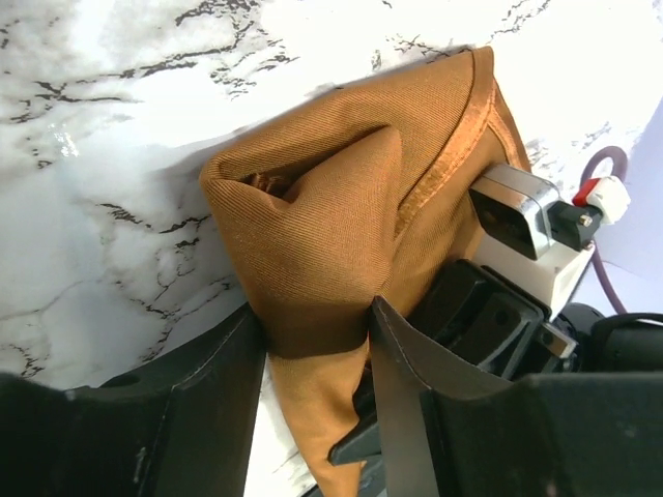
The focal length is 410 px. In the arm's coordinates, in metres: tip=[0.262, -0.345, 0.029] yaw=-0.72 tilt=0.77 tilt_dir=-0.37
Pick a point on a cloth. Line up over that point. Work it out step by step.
Cloth: pixel (342, 207)
Going straight down, the gripper lands at: (316, 304)
Offset right in the image ≈ 0.002 m
Offset up in the image ≈ 0.044 m
Image right, in the arm's axes = (cos(yaw), sin(yaw)) = (cos(-0.72), sin(-0.72)) = (0.752, -0.659)
Image up, in the arm's axes = (-sin(yaw), cos(yaw)) = (0.659, 0.752)
Move = offset right * image right + offset up * image up = 0.002 * (0.752, -0.659) + 0.044 * (0.659, 0.752) = (0.030, 0.032) m
New position = tip + move = (0.262, -0.345) + (0.030, 0.032) = (0.292, -0.313) m
Length of the move = sqrt(0.030^2 + 0.032^2) = 0.044 m
Lined up already (within 0.02 m)? 0.044 >= 0.02, so no
